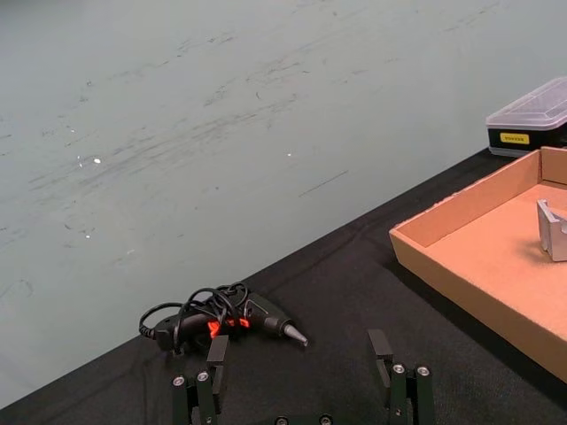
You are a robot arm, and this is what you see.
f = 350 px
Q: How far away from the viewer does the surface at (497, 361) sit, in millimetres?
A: It's about 228 mm away.
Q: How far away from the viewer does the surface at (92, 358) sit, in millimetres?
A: It's about 676 mm away.
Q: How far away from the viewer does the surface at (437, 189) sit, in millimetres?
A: It's about 444 mm away.
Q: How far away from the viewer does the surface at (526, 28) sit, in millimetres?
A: It's about 767 mm away.
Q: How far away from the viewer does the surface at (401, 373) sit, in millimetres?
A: It's about 136 mm away.
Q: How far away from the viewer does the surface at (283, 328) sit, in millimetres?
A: It's about 308 mm away.
